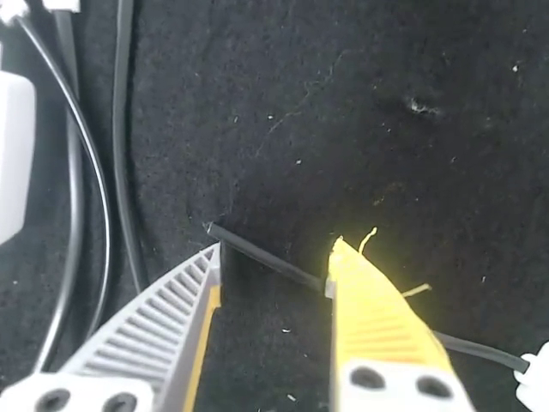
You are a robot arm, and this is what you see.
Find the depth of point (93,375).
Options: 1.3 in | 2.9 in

2.9 in

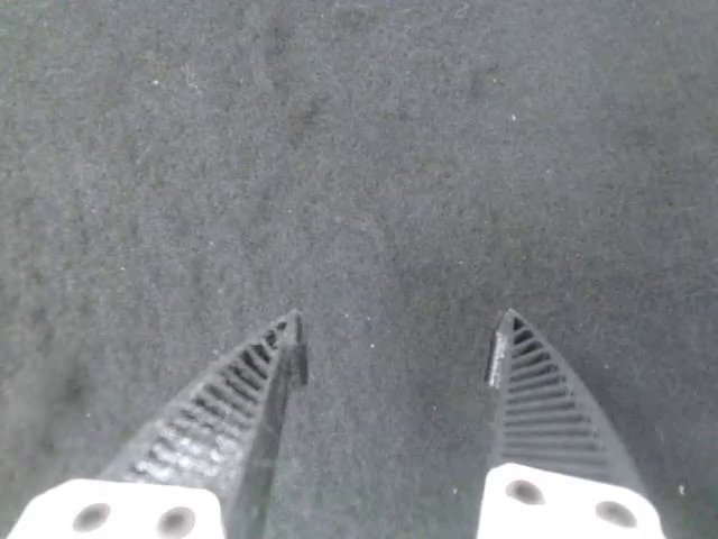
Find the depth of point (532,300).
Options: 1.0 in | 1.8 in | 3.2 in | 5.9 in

5.9 in

